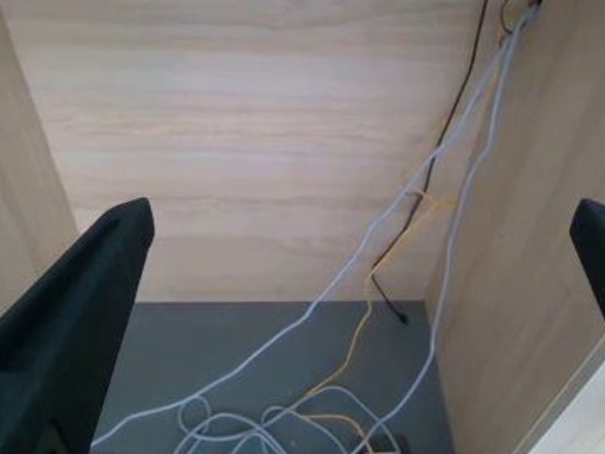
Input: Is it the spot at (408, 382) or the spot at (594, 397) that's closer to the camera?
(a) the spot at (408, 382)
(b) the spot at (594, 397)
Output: b
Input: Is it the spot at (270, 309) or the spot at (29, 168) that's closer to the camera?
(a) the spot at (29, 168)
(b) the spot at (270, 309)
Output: a
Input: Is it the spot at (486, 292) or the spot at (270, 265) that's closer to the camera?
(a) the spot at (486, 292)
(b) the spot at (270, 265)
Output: a
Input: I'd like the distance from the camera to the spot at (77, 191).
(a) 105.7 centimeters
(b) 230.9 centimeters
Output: a
